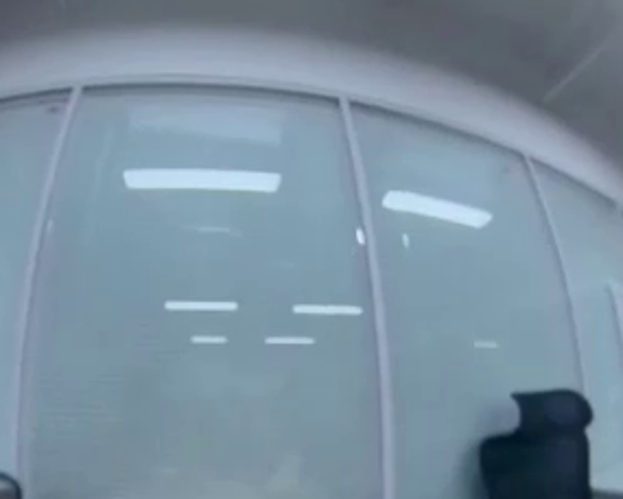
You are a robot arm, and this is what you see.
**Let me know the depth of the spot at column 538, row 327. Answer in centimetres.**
131.5

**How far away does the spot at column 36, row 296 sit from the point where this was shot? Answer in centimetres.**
76.6

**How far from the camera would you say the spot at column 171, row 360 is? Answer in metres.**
0.808

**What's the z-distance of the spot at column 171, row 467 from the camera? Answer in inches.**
26.6

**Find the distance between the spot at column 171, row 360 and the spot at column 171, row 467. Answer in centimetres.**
30.1

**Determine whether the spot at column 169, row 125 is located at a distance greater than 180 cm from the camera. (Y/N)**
N

